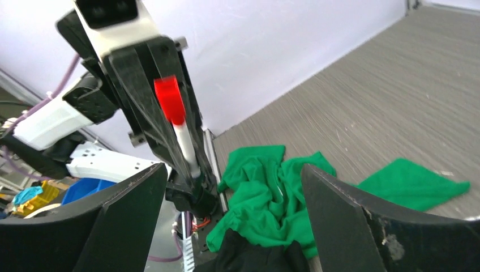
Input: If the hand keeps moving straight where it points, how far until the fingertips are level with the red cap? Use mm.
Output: 31
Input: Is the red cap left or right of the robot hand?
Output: left
